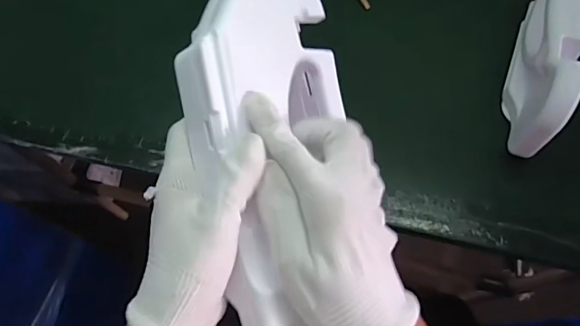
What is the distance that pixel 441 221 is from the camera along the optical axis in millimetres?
515

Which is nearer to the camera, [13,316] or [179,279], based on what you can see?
[179,279]

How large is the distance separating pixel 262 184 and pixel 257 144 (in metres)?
0.023

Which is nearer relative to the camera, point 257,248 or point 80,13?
point 257,248

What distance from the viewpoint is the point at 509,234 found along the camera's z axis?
513 mm

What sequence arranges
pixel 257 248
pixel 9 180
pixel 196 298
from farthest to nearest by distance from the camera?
pixel 9 180 → pixel 257 248 → pixel 196 298

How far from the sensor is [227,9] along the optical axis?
0.906 feet

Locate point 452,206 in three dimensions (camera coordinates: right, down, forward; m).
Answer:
(0.182, 0.048, 0.523)

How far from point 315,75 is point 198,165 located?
113mm

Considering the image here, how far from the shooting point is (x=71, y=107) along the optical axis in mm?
589

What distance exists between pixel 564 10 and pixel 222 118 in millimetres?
415

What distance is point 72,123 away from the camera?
572 millimetres

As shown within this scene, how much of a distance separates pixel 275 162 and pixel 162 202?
0.071 m

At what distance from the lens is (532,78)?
511mm

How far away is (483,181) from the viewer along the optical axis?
552mm

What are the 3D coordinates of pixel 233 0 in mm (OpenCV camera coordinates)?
(-37, -104, 280)

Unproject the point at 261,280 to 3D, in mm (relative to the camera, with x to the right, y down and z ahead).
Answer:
(-17, 67, 263)

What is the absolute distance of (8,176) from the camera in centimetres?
125.7

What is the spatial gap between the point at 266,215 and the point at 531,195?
1.289 feet

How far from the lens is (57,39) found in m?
0.646

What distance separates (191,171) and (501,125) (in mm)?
444

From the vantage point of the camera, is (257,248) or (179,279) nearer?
(179,279)

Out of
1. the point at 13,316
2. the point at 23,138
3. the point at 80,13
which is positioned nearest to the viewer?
the point at 23,138
